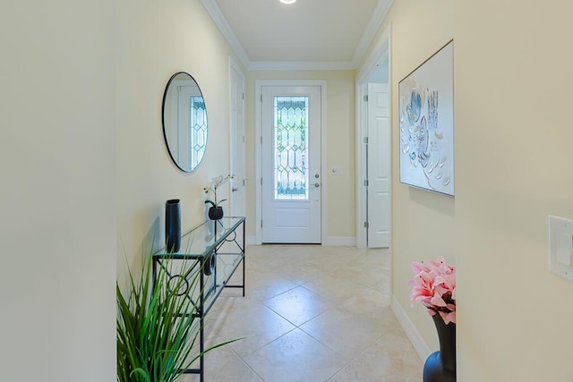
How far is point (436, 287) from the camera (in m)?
1.137
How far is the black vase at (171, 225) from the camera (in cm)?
157.0
